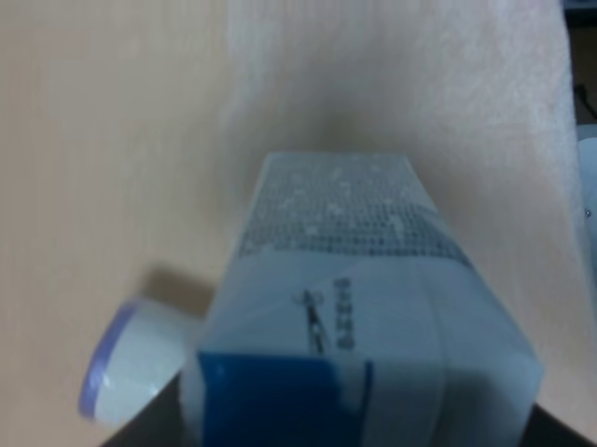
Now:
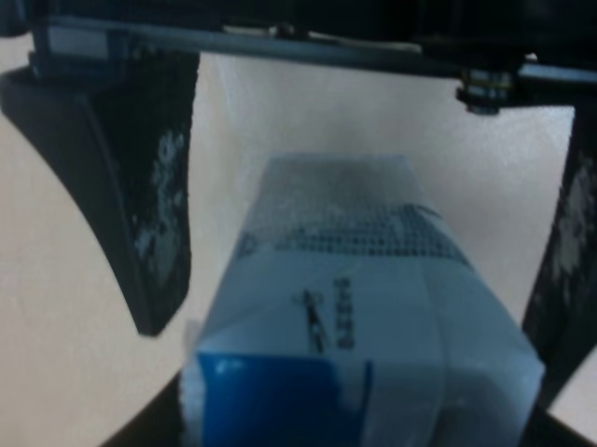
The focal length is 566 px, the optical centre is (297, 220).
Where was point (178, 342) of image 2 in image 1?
[122, 276]
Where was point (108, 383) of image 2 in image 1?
[39, 302]
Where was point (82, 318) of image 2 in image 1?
[24, 230]
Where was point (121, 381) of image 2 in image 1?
[54, 303]
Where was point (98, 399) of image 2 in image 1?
[25, 316]
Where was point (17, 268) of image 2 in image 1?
out of view
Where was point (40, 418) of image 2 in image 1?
out of view
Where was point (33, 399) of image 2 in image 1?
out of view
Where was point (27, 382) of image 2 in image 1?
out of view
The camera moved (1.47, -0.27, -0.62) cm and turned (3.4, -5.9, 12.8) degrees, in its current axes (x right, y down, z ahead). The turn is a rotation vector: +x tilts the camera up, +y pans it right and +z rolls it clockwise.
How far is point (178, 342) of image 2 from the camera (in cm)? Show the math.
Match in image 1: (122, 276)
Lens distortion: small
Corrected for the turn = (122, 276) rotated by (-3.4, 5.9, -12.8) degrees = (202, 339)
Parallax in x = 202 − 178 = 24 px
Pixels from centre = 202 − 297 = -95 px
Depth = (focal length × move right − pixels from centre × move ahead) / parallax = (566 × 1.47 − (-95) × (-0.62)) / 24 = (832.02 − 58.9) / 24 = 773.12 / 24 = 32.2 cm
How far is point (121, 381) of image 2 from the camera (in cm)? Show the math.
Match in image 1: (54, 303)
Lens distortion: small
Corrected for the turn = (54, 303) rotated by (-3.4, 5.9, -12.8) degrees = (144, 378)
Parallax in x = 144 − 121 = 23 px
Pixels from centre = 144 − 297 = -153 px
Depth = (focal length × move right − pixels from centre × move ahead) / parallax = (566 × 1.47 − (-153) × (-0.62)) / 23 = (832.02 − 94.86) / 23 = 737.16 / 23 = 32.1 cm
